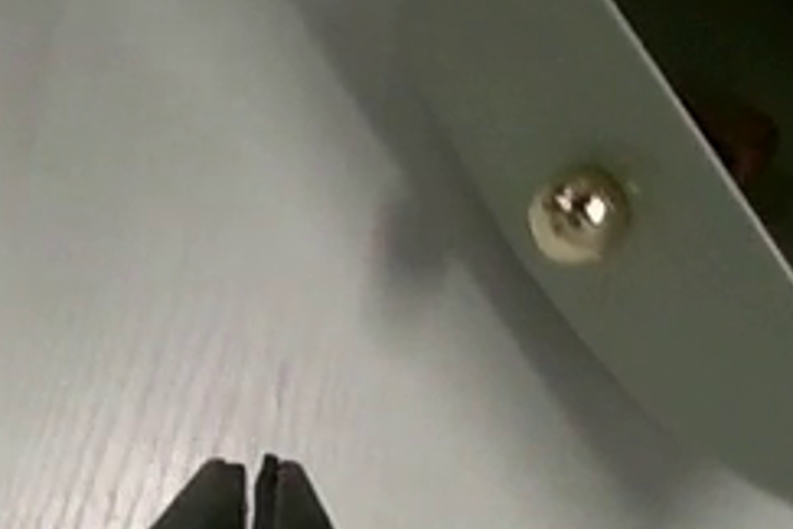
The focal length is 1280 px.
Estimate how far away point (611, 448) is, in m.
0.350
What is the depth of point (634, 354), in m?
0.309
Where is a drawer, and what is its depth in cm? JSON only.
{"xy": [748, 302], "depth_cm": 27.5}
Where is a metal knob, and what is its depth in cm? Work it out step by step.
Pixel: (582, 210)
Edges: (532, 233), (628, 201)
Size in the image = √((628 - 532)² + (233 - 201)²) = 101 px
True size ≈ 2.2 cm
Distance = focal length · true size / size in the image = 1280 · 2.2 / 101 = 27.9 cm
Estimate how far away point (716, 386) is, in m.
0.294
